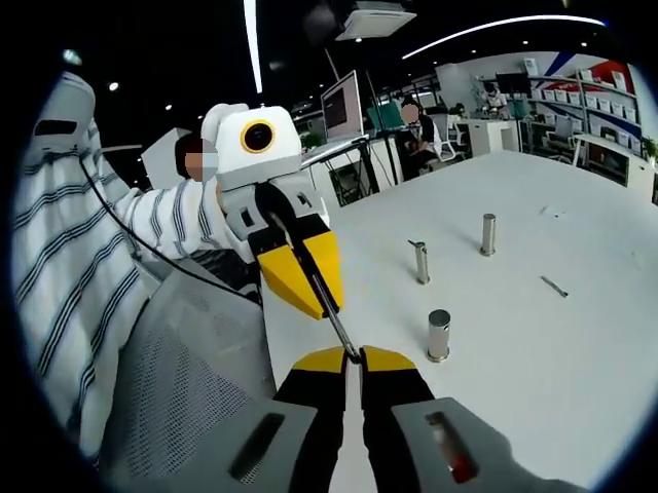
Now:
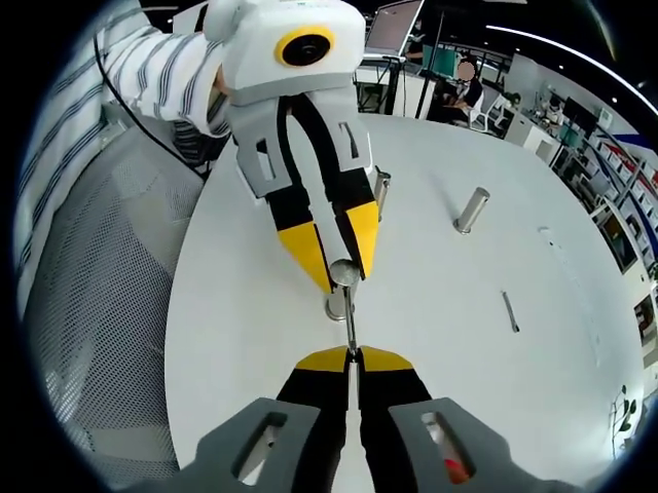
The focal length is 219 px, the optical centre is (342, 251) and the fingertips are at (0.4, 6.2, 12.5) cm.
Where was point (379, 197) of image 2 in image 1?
[422, 261]
